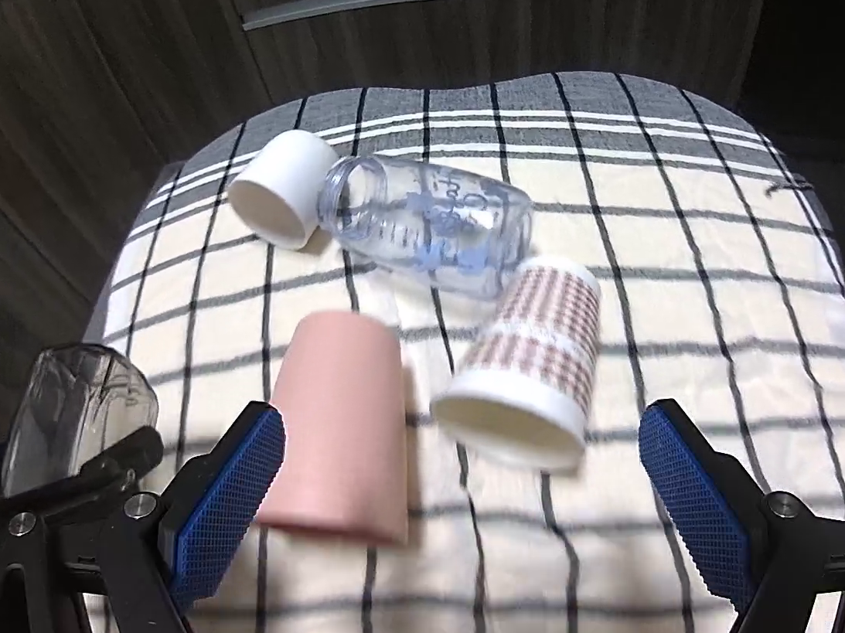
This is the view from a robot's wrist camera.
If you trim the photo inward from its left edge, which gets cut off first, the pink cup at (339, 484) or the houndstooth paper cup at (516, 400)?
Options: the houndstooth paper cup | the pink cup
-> the pink cup
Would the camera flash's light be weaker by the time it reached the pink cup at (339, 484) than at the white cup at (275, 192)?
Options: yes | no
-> no
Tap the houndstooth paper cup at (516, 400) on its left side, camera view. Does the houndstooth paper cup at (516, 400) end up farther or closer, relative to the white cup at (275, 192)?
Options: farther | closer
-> farther
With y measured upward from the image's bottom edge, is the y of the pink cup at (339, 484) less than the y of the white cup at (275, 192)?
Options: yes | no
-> yes
